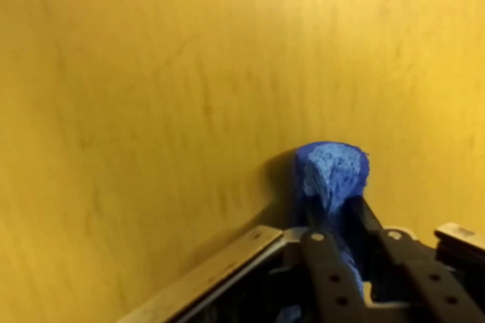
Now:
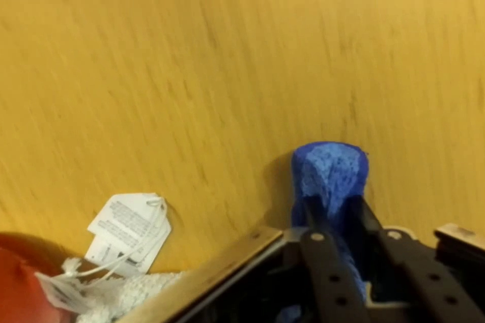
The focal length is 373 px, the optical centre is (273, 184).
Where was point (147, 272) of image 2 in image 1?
out of view
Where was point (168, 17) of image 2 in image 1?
out of view
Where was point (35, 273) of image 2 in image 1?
out of view
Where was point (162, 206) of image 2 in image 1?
out of view
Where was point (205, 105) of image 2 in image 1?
out of view
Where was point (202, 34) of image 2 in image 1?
out of view
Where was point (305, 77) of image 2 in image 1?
[45, 161]
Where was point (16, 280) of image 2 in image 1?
out of view
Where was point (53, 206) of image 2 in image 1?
out of view
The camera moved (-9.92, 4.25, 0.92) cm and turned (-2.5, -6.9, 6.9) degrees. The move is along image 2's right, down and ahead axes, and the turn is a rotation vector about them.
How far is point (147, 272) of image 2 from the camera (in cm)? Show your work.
Match in image 1: out of view, so can't triangulate
Depth ~ 20.5 cm
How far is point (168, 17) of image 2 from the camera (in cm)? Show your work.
Match in image 1: out of view, so can't triangulate
Depth ~ 16.2 cm
